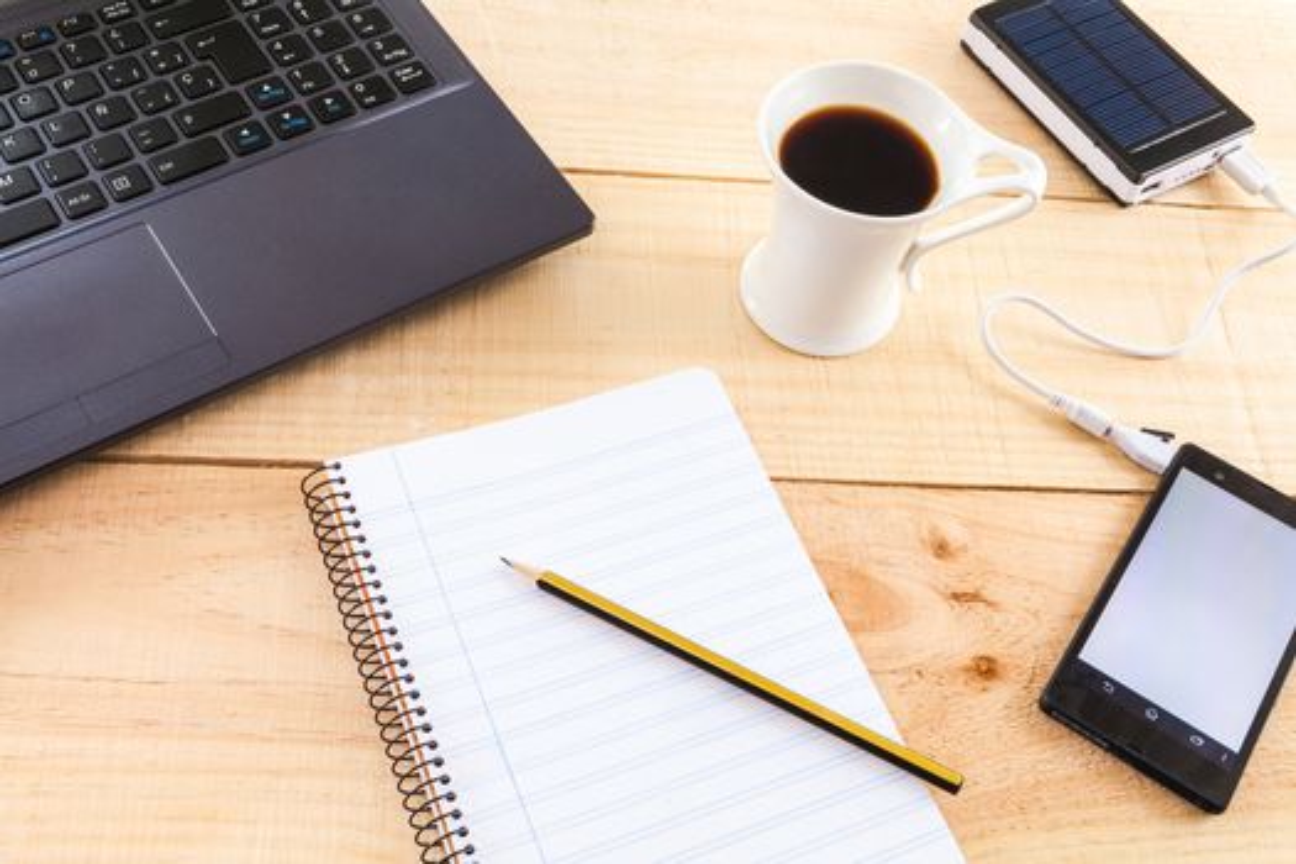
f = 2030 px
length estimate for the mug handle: 6 centimetres
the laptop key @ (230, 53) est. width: 2 centimetres
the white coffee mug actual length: 11 centimetres
